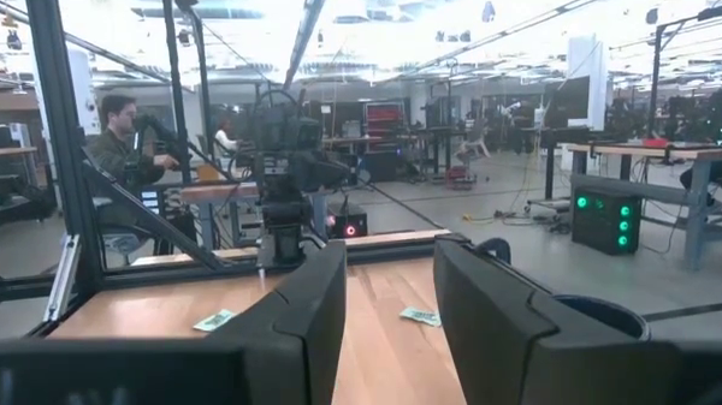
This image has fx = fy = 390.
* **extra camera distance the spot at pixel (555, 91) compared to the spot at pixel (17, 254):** 1.0 m.
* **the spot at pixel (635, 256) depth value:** 3.3 m.
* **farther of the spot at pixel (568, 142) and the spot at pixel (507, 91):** The spot at pixel (507, 91).
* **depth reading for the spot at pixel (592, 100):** 4.1 m.
